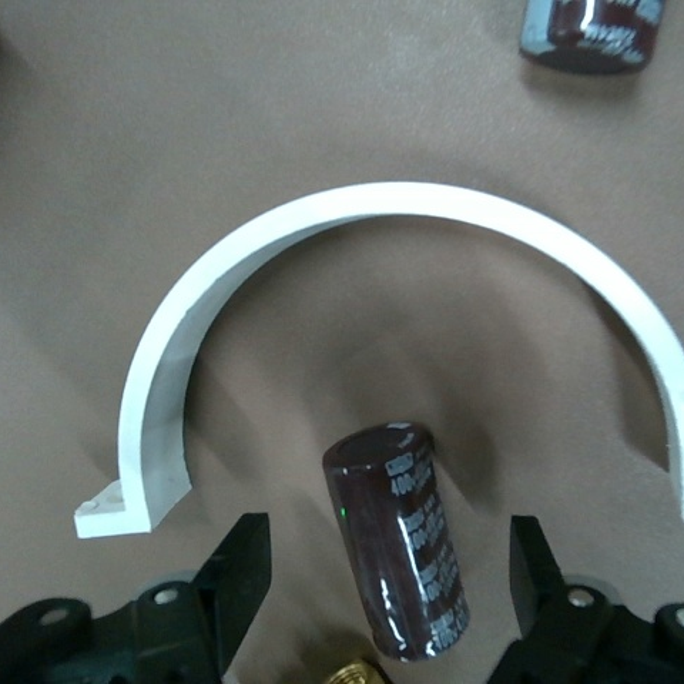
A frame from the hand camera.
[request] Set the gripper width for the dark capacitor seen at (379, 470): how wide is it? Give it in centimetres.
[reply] 2.8
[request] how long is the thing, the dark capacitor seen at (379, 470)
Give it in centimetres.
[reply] 6.6
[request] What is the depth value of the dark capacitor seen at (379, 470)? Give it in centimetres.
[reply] 14.6
